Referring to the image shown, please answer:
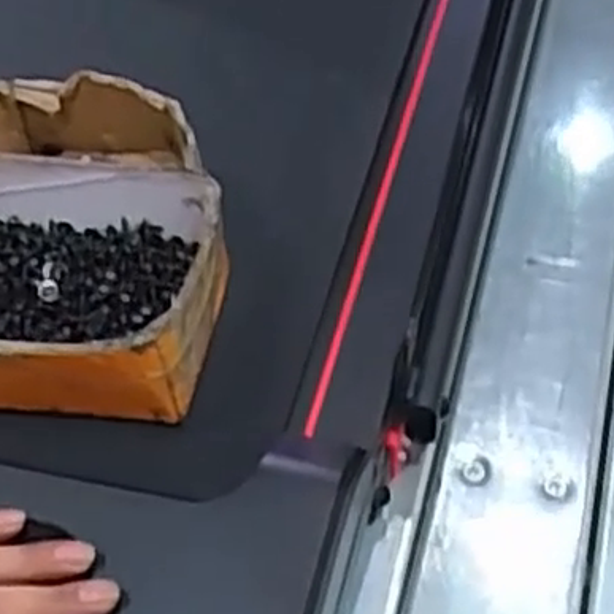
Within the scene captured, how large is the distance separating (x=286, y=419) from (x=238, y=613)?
101mm

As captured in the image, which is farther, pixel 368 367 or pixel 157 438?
pixel 368 367

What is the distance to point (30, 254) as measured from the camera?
0.65 meters

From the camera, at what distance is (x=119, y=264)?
25.08 inches

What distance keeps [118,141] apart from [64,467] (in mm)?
226

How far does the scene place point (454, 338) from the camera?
630 millimetres

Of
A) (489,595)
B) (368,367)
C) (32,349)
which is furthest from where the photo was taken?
(368,367)

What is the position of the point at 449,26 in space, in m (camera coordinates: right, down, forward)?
(0.121, -0.238, 0.902)

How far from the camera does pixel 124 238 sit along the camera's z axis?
0.64m

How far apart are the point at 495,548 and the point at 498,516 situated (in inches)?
0.80

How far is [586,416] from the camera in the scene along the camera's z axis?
0.66 metres

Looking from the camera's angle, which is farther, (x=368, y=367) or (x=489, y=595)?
(x=368, y=367)

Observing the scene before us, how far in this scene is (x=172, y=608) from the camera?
55.1 cm

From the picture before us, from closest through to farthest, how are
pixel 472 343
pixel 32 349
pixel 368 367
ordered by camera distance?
pixel 32 349, pixel 472 343, pixel 368 367

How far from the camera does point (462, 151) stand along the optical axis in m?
0.72

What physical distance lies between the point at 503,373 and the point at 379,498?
12.9 cm

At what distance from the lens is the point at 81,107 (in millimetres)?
687

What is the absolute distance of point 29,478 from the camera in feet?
1.88

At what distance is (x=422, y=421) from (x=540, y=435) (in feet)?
0.30

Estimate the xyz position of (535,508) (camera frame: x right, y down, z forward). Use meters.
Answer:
(0.135, 0.119, 0.623)

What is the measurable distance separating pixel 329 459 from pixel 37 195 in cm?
24.2

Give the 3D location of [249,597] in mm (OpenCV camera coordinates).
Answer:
(-29, 148, 550)
